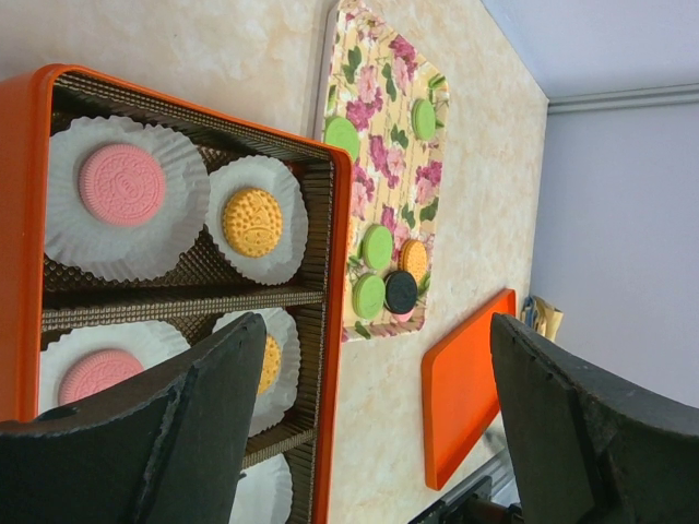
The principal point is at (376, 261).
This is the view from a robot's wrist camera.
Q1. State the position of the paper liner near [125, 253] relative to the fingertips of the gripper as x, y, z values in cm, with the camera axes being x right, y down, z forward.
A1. (-13.9, -2.4, 11.2)

